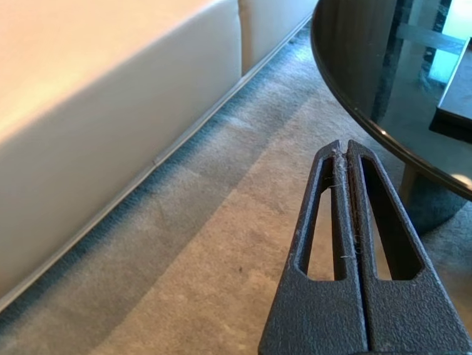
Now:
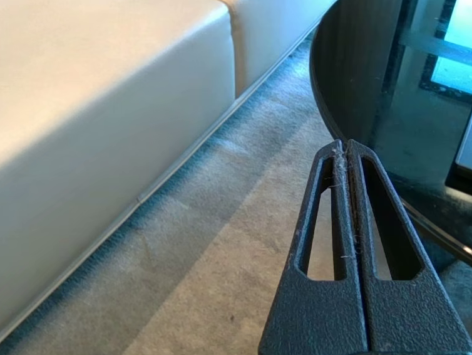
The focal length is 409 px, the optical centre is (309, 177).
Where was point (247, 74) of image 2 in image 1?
[253, 53]
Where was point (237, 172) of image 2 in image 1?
[243, 144]
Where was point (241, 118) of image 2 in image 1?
[246, 98]
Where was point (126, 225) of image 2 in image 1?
[141, 190]
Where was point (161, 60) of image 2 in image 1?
[178, 31]
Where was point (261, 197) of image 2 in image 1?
[265, 166]
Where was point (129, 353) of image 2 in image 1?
[148, 298]
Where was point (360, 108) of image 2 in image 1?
[355, 68]
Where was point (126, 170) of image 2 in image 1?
[145, 132]
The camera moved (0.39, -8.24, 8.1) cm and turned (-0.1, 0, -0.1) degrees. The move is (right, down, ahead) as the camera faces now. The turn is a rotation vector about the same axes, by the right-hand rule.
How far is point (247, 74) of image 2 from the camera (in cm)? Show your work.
Same point in image 1: (253, 53)
Lens distortion: small
Without the rotation = (253, 53) rotated by (0.1, 0, 0.1) degrees = (253, 52)
Shift in y = 52 − 74 = -22 px
Pixels from centre = 52 − 177 = -125 px
Depth = (focal length × move down − pixels from centre × move ahead) / shift = (409 × (-8.24) − (-125) × 8.1) / (-22) = (-3370.16 − (-1012.5)) / (-22) = -2357.66 / (-22) = 107.2 cm
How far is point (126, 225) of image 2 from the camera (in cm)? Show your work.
Same point in image 1: (141, 190)
Lens distortion: small
Without the rotation = (141, 190) rotated by (0.1, 0, 0.1) degrees = (141, 189)
Shift in y = 189 − 225 = -36 px
Pixels from centre = 189 − 177 = 12 px
Depth = (focal length × move down − pixels from centre × move ahead) / shift = (409 × (-8.24) − 12 × 8.1) / (-36) = (-3370.16 − 97.2) / (-36) = -3467.36 / (-36) = 96.3 cm
